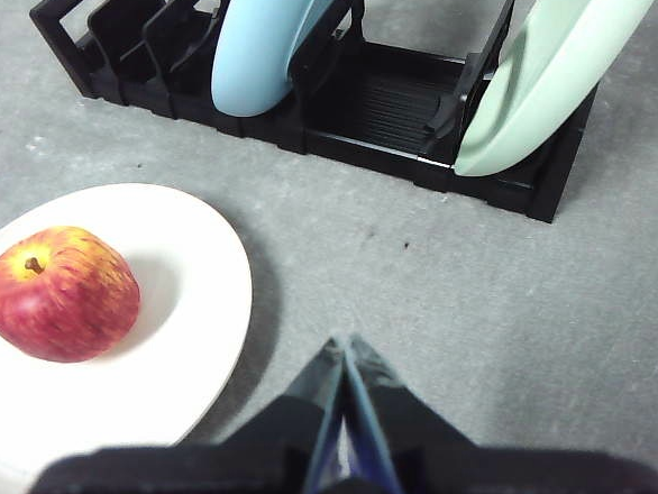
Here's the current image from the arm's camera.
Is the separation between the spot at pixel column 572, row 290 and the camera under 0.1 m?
Nope.

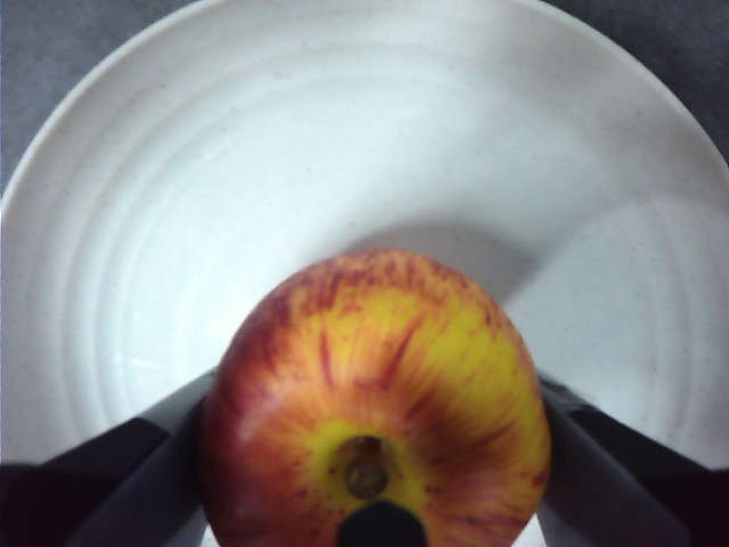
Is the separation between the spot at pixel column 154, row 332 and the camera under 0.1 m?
Nope.

